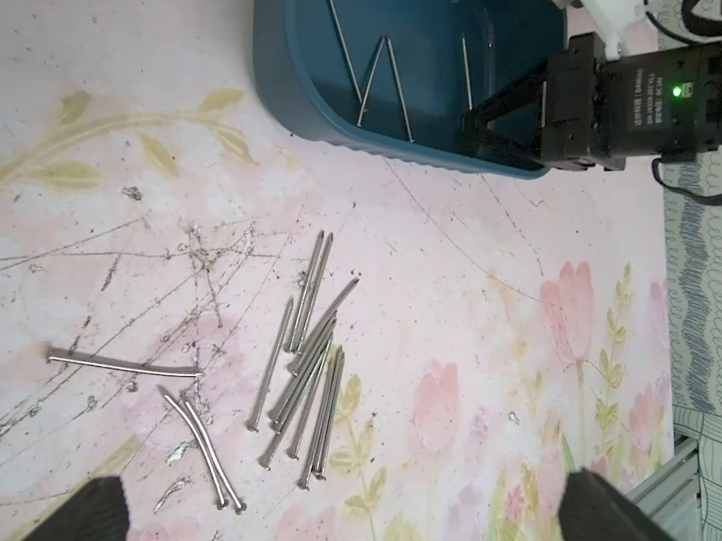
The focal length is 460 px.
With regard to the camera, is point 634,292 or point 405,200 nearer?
point 405,200

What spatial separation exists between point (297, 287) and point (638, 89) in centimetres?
22.6

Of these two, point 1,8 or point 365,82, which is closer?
point 1,8

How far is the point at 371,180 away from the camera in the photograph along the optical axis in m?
0.33

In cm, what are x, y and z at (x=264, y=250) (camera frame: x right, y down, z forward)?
(-5.8, -1.2, 27.6)

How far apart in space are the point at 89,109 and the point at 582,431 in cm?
52.3

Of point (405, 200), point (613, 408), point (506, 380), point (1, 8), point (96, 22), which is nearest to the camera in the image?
point (1, 8)

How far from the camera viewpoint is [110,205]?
224 millimetres

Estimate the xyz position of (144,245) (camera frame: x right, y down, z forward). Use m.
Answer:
(-0.111, -0.012, 0.234)

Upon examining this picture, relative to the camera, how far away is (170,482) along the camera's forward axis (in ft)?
0.81

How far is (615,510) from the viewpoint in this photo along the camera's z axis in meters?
0.09

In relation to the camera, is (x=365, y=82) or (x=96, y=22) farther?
(x=365, y=82)

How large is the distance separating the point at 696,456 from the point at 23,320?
0.84 metres

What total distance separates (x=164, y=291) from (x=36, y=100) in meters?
0.10

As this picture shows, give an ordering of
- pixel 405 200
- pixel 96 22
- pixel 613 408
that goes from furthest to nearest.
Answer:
pixel 613 408 → pixel 405 200 → pixel 96 22

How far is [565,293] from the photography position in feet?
1.60

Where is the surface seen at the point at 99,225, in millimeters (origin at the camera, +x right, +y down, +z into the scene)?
(-128, -21, 221)

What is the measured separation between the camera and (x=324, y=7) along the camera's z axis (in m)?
0.29

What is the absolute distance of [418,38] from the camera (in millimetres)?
346

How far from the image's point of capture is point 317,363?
0.30m

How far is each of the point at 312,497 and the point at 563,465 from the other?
0.30 metres

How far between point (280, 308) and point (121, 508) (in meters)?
0.19

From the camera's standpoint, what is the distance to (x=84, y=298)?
0.716 feet
